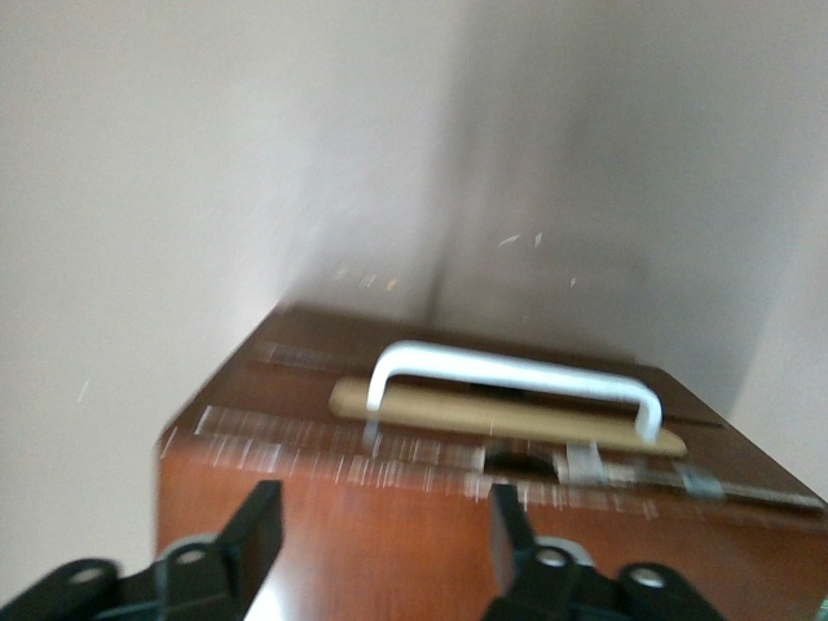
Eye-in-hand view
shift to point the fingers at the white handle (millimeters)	4 to the right / 31 up
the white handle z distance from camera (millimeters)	269
